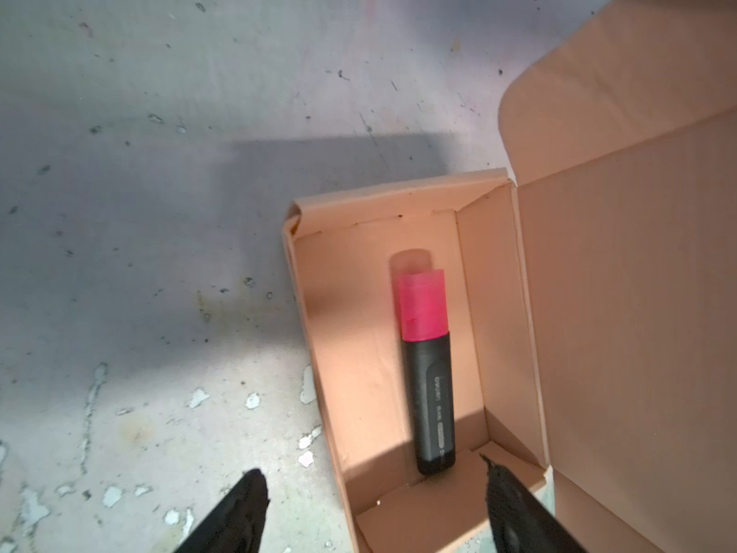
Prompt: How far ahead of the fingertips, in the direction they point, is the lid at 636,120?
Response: 3.8 cm.

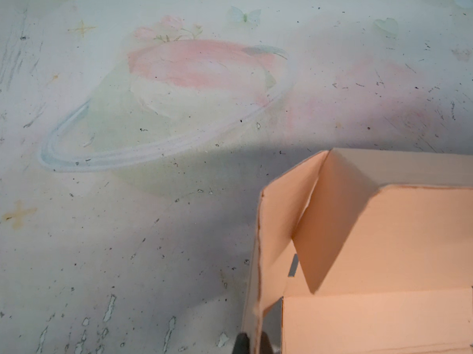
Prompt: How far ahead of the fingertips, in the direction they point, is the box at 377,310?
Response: 6.7 cm.

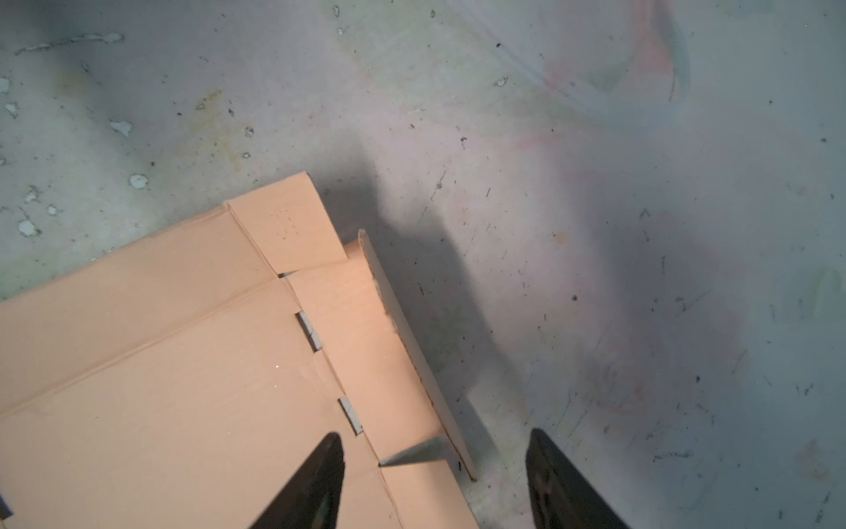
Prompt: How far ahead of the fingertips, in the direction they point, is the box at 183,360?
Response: 4.6 cm.

